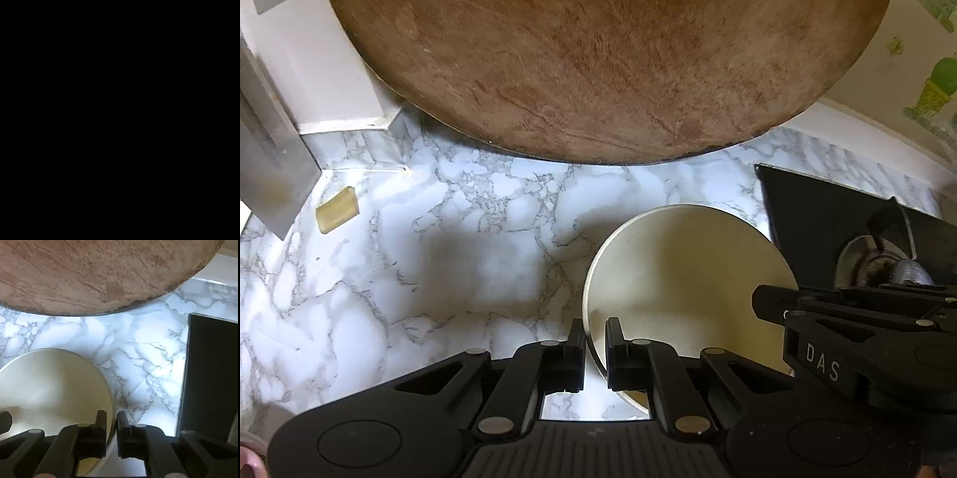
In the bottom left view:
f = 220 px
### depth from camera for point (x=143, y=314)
Estimated at 11.7 in.

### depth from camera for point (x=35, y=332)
Estimated at 11.5 in.

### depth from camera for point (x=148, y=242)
Estimated at 7.3 in.

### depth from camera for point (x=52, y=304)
Estimated at 11.1 in.

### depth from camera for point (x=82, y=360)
Estimated at 6.6 in.

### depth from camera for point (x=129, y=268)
Estimated at 8.5 in.

